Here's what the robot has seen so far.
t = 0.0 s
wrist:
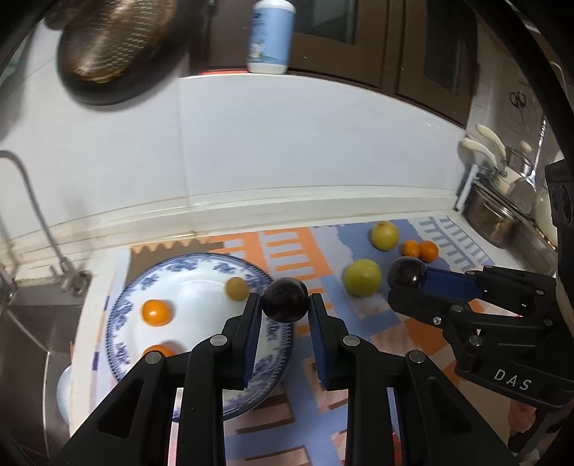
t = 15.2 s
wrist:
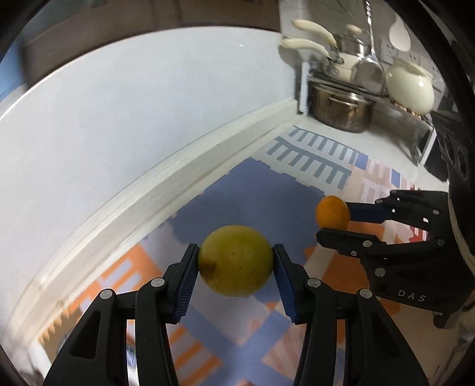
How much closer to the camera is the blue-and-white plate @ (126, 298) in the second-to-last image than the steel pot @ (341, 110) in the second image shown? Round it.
0.15 meters
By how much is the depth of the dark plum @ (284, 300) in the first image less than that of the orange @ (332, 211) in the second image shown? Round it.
0.03 meters
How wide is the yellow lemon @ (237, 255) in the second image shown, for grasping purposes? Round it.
0.05 meters
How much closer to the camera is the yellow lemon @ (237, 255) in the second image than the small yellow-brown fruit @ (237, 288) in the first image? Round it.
0.15 meters
